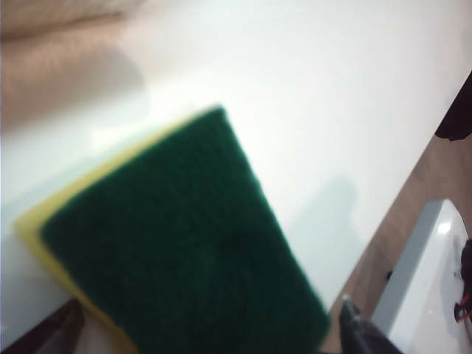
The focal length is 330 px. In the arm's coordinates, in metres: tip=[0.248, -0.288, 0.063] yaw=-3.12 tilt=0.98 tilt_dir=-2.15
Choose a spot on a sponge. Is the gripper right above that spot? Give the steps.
Sponge: pixel (178, 243)
Spot straight below the gripper: (161, 301)
Error right in the picture ~ 0.004 m
Error up in the picture ~ 0.020 m
Picture right, in the arm's axes = (cos(yaw), sin(yaw)) = (cos(-3.12), sin(-3.12)) = (-1.000, -0.022)
Picture up, in the arm's axes = (-sin(yaw), cos(yaw)) = (0.022, -1.000)
Move = error right * picture right + error up * picture up = 0.004 * (-1.000, -0.022) + 0.020 * (0.022, -1.000) = (-0.004, -0.020) m
New position = tip + move = (0.248, -0.288) + (-0.004, -0.020) = (0.244, -0.308) m
Length of the move = sqrt((-0.004)**2 + (-0.020)**2) = 0.02040 m
Lined up (within 0.02 m)? 0.02040 >= 0.02, so no
